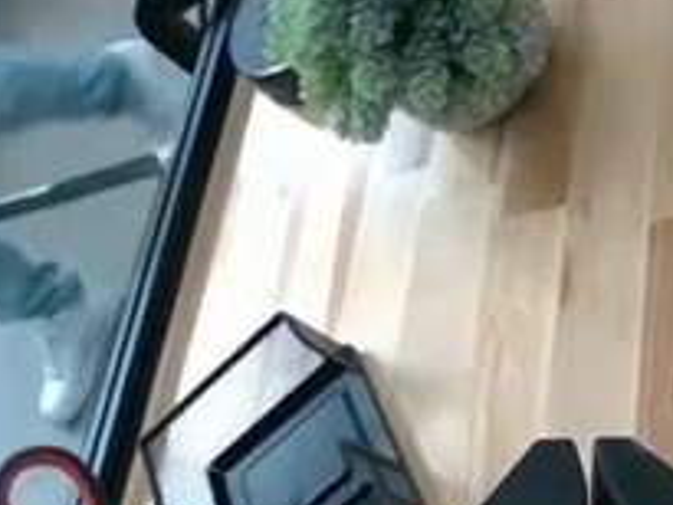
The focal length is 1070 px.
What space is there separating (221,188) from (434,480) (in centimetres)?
28.7

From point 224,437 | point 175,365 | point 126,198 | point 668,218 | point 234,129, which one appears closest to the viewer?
point 668,218

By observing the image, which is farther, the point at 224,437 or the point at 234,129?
the point at 234,129

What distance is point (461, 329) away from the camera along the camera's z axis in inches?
19.69

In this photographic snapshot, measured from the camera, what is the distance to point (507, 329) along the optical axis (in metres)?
0.481

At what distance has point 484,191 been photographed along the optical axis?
1.746 feet

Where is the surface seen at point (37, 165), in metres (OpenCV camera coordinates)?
(-0.744, -0.217, 2.882)

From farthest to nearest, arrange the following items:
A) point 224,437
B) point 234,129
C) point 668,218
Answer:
point 234,129 > point 224,437 > point 668,218

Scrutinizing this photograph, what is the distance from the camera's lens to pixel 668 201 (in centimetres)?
45.2

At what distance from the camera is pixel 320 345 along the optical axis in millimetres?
528

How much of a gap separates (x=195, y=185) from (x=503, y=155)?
0.793 ft

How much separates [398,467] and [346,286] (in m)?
0.122

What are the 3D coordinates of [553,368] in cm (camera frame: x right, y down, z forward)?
(9.5, 5.1, 45.3)

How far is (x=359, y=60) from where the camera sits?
1.550 feet

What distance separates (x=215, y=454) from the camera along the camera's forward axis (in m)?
0.571

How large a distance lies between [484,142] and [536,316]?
0.377 feet

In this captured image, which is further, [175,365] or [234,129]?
[234,129]

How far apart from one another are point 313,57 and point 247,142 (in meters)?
0.208

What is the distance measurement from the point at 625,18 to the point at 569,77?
0.131 feet

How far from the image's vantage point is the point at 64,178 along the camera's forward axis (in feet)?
9.025

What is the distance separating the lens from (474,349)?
0.490m

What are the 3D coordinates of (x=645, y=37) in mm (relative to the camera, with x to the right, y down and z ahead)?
(150, -105, 506)
